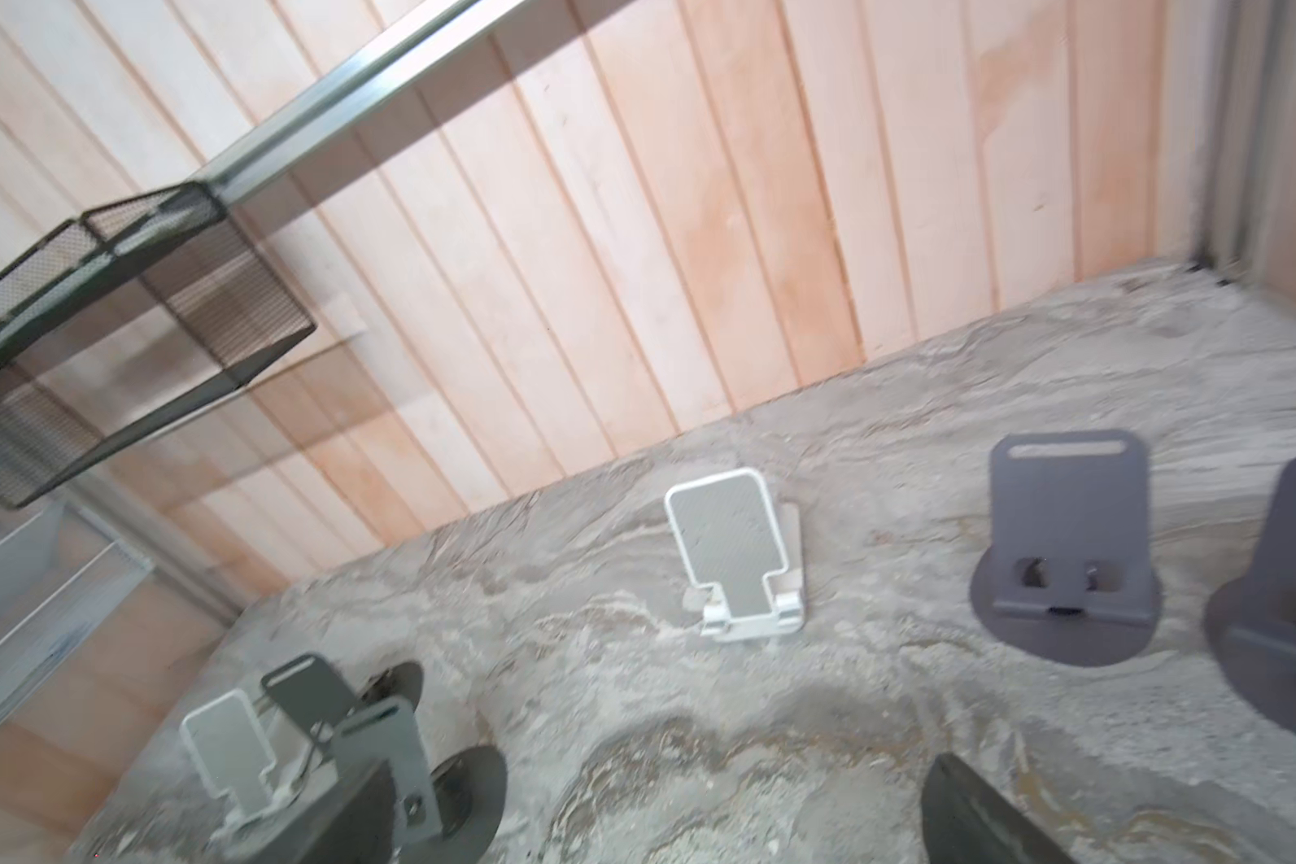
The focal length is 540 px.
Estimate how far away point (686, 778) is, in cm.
31.7
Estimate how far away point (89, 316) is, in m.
0.570
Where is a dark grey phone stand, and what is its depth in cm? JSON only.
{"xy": [1065, 587], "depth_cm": 25.4}
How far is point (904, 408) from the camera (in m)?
0.458
